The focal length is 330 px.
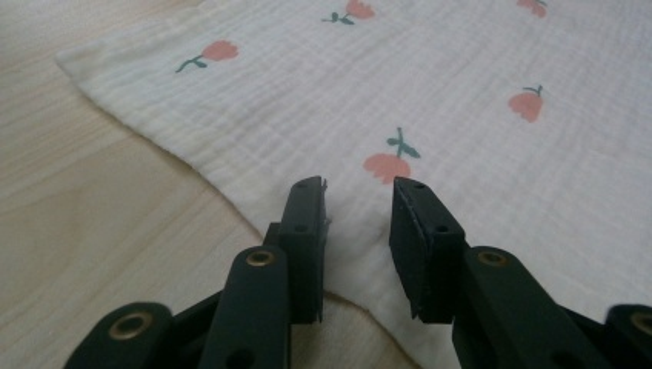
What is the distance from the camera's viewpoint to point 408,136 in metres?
0.142

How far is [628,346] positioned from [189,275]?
0.344ft

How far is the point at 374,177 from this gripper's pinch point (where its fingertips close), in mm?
21

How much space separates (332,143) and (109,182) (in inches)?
3.27

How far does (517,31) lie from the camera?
0.625ft

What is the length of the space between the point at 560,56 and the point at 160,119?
207 millimetres

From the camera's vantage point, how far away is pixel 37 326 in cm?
9.4

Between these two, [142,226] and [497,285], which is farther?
[142,226]

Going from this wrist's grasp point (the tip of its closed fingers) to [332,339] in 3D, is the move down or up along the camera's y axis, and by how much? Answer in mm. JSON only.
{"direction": "down", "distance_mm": 39}

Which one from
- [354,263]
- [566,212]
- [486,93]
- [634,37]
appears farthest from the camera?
[634,37]

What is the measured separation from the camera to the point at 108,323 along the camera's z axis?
5.5 centimetres

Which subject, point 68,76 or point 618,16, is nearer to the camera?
point 68,76

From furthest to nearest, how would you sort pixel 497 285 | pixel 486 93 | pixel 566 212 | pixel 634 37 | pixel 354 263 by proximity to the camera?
1. pixel 634 37
2. pixel 486 93
3. pixel 566 212
4. pixel 354 263
5. pixel 497 285

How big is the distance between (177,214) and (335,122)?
0.236ft

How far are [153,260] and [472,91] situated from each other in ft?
0.504

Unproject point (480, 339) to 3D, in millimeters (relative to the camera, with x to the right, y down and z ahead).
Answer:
(29, 29, 63)

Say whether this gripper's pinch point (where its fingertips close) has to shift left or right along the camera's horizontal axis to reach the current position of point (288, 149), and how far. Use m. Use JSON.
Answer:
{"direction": "left", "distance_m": 0.025}

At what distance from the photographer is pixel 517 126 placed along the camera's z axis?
0.496 feet

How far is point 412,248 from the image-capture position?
0.259 ft

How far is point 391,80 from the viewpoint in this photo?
158mm

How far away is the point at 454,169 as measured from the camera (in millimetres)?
135

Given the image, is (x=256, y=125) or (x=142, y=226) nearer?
(x=142, y=226)

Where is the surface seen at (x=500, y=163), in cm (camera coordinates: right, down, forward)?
(7.3, -0.9, 14.0)

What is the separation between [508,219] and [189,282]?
11.5 cm

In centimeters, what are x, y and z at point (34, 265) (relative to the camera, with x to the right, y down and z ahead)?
(-9.0, 2.5, 10.2)

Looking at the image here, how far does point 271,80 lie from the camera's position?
15.1cm

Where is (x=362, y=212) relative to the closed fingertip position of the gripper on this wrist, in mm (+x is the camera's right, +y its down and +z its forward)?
(3, 2, 4)
